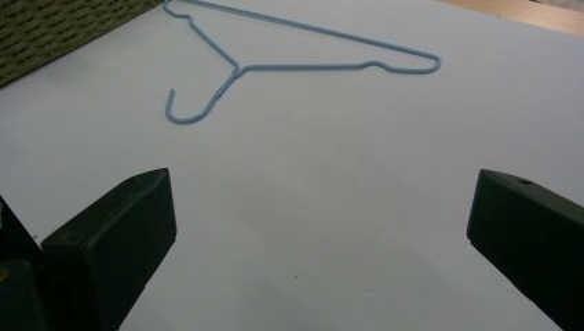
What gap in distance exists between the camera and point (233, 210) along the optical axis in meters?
0.246

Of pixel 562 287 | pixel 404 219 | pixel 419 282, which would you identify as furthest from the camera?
pixel 404 219

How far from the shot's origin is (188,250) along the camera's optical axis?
229 mm

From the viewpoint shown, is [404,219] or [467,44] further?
[467,44]

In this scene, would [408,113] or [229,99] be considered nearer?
[408,113]

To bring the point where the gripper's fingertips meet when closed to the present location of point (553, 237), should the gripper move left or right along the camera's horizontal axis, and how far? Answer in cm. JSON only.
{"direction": "right", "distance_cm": 5.0}

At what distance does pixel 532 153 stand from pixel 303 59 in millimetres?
241

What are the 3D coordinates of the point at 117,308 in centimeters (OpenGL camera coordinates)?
(-3.7, -3.1, -6.4)

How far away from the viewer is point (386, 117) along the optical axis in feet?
0.948

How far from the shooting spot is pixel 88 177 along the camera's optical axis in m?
0.276

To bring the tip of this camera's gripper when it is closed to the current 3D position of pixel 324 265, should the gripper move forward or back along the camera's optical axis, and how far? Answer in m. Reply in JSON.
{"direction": "forward", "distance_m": 0.103}

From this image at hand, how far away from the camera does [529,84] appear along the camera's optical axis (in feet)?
0.978

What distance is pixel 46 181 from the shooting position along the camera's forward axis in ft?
0.907

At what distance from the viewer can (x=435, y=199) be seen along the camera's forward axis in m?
0.237

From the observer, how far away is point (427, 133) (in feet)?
0.900

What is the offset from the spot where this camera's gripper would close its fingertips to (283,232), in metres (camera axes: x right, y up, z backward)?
(-0.015, -0.045, -0.119)

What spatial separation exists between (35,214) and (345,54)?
0.344m

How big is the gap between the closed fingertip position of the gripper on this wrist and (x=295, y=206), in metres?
0.134

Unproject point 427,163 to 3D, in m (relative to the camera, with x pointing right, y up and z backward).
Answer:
(0.117, 0.001, -0.256)

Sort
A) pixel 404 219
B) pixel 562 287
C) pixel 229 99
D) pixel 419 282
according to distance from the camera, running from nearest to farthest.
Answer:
pixel 562 287, pixel 419 282, pixel 404 219, pixel 229 99

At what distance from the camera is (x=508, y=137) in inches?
10.42

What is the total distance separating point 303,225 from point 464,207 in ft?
0.413

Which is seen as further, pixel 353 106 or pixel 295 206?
pixel 353 106

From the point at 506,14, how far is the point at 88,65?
539 mm

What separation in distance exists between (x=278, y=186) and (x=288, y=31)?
0.756 ft

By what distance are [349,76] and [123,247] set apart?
0.986 feet

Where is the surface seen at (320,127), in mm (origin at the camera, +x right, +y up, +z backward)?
(28, 36, -288)
